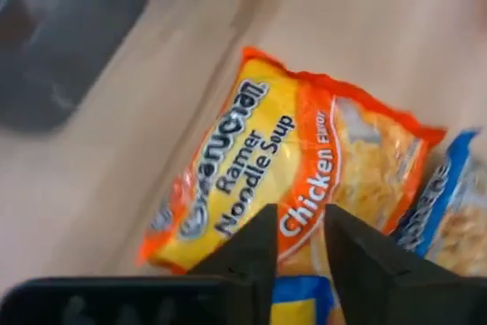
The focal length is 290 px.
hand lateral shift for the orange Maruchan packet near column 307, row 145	right: 0.4 cm
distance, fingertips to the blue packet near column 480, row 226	9.1 cm
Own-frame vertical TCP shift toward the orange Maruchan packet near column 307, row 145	up
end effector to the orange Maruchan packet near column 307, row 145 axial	3.2 cm
